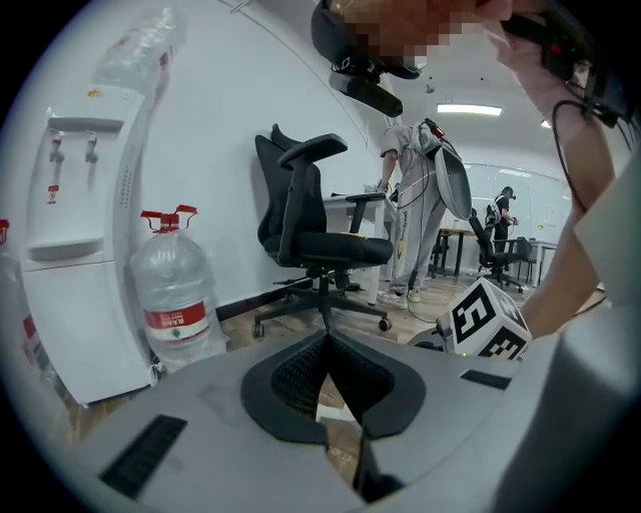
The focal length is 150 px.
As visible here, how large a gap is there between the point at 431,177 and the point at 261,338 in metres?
1.261

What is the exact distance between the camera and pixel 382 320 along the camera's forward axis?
0.686m

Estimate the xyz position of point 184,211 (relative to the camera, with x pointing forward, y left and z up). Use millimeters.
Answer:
(327, 388, 121)

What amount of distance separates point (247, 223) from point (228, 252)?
18.4 centimetres

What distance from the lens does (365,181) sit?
2133 millimetres

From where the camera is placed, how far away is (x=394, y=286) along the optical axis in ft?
3.167

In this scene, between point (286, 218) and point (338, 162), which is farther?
point (338, 162)

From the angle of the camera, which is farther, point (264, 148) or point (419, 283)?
point (419, 283)

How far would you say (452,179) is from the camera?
66.7 centimetres

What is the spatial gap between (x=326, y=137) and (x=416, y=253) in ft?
2.809

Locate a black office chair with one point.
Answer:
[321, 229]

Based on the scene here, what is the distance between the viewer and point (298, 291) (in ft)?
2.844

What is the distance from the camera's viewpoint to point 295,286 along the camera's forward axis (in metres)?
1.110

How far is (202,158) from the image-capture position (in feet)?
1.615

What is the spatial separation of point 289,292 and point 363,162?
214.3 cm

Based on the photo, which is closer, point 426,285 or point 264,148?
point 264,148

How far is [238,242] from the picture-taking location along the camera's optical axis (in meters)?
0.720

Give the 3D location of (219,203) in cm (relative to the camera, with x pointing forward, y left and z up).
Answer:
(60.8, 48.5, 24.1)
